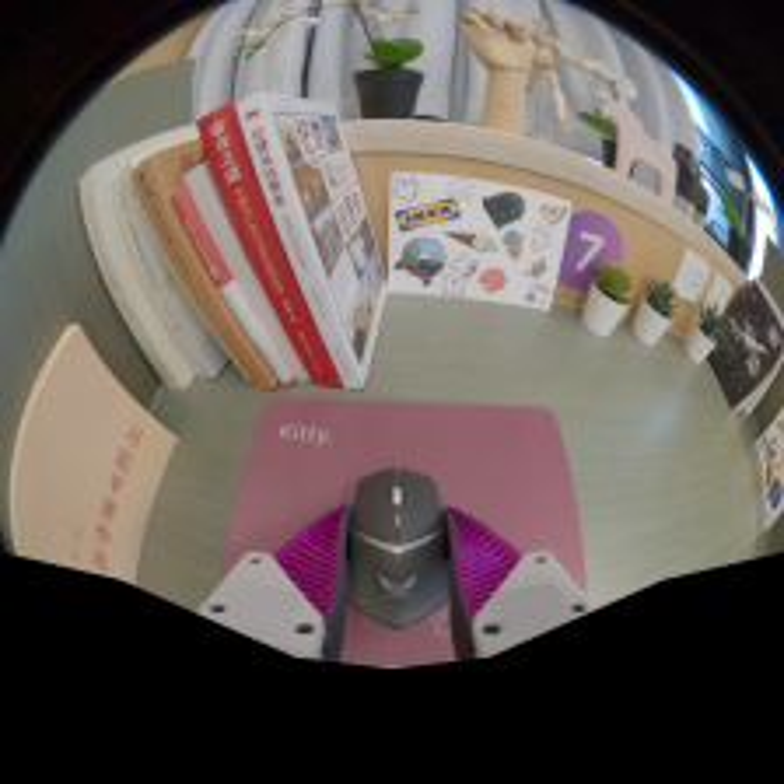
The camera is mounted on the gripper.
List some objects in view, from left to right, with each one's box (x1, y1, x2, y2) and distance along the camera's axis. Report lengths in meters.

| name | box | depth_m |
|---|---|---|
| red and white book | [172, 186, 298, 385] | 0.175 |
| red and white book | [186, 161, 308, 382] | 0.130 |
| red and white book | [196, 102, 343, 385] | 0.120 |
| pink mouse pad | [224, 399, 584, 668] | 0.221 |
| red and white book | [238, 91, 388, 388] | 0.155 |
| white sticker sheet | [388, 172, 570, 312] | 0.311 |
| purple round sticker | [560, 210, 623, 290] | 0.285 |
| small white potted plant | [581, 262, 634, 336] | 0.296 |

